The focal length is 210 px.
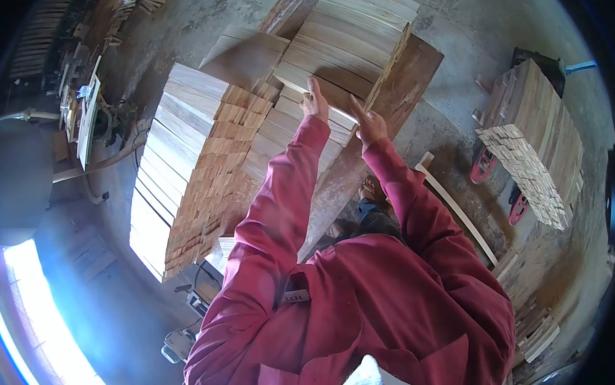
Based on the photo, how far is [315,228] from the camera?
0.761 m

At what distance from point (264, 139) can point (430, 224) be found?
515mm

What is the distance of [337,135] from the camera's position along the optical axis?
22.72 inches

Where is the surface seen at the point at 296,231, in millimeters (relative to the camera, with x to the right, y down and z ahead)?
(-20, 72, 385)

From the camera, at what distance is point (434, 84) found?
1.138 metres

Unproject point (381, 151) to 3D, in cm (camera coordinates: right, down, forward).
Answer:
(15.0, -8.2, 40.4)

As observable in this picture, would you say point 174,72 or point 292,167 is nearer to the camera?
point 292,167

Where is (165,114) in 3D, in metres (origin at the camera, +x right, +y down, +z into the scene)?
(-0.396, -0.224, 0.464)

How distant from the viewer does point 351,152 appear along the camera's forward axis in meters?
0.676

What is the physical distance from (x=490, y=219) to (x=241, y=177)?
1753 mm

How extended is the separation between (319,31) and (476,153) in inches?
54.92

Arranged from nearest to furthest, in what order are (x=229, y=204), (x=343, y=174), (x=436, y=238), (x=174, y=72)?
(x=436, y=238) → (x=174, y=72) → (x=343, y=174) → (x=229, y=204)

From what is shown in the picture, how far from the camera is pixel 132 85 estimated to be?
77.98 inches

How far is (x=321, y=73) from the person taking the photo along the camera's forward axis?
0.454 metres

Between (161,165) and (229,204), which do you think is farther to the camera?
(229,204)

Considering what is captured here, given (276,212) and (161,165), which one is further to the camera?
(161,165)

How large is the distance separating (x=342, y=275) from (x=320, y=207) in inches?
15.94

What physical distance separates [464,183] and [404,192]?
4.060 feet

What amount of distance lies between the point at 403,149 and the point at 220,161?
1.190 metres

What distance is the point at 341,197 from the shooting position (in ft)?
2.367

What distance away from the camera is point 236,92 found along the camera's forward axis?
0.448 m

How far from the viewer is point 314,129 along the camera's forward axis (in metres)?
0.415

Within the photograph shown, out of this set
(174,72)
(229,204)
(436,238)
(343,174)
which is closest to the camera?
(436,238)
